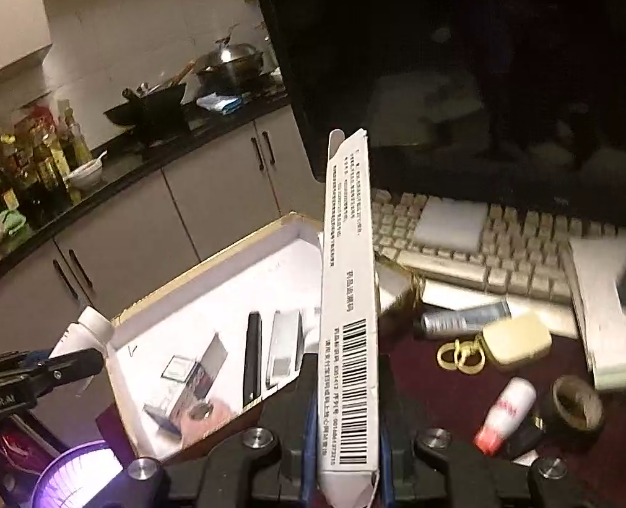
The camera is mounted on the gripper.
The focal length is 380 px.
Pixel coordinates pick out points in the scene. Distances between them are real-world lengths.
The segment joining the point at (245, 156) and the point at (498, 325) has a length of 1099 millimetres.
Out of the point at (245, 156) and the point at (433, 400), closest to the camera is the point at (433, 400).
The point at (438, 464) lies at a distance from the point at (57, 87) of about 1589 millimetres.
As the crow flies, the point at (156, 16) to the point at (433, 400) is 1706 millimetres.
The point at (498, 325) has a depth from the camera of 321 millimetres.
